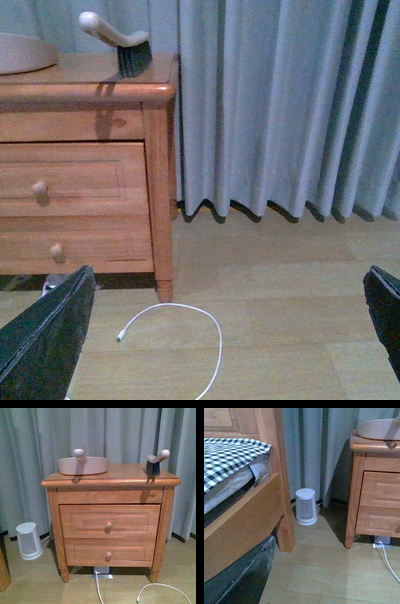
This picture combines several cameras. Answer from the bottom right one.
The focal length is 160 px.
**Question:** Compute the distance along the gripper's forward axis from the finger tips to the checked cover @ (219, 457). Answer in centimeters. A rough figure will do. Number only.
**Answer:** 30

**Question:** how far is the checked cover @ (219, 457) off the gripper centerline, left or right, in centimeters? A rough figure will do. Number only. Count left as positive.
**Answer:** 25

